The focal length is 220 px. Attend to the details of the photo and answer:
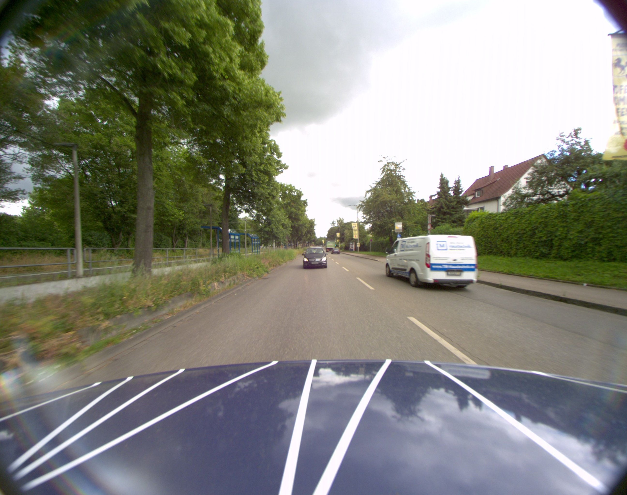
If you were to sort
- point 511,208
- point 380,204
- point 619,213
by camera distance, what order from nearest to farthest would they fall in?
point 619,213 < point 511,208 < point 380,204

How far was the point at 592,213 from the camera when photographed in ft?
30.2

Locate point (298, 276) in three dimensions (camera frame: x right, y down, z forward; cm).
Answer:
(-92, 152, 1277)

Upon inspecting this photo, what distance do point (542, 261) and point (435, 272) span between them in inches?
340

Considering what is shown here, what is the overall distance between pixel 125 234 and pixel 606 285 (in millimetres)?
33373

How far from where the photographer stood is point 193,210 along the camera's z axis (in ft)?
104

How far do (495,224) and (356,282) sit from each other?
440 inches

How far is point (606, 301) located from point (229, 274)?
39.7 ft

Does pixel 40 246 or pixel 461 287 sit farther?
pixel 40 246

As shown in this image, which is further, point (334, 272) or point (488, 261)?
point (334, 272)

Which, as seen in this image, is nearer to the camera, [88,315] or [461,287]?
[88,315]

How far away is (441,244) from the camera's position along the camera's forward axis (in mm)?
6692

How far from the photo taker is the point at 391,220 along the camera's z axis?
2846 cm

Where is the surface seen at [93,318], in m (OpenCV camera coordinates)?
(-3.85, 1.19, 3.84)

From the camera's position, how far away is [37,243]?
52.6 feet

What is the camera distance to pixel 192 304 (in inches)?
238

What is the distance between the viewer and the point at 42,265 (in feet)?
48.4

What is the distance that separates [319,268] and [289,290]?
6.89 m

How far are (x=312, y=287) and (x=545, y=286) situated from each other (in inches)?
351

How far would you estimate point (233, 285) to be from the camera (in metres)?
8.32

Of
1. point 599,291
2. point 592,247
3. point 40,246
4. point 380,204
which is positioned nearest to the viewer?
point 599,291

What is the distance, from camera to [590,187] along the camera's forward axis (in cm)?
1150

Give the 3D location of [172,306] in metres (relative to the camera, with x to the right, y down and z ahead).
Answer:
(-3.47, 1.37, 5.36)
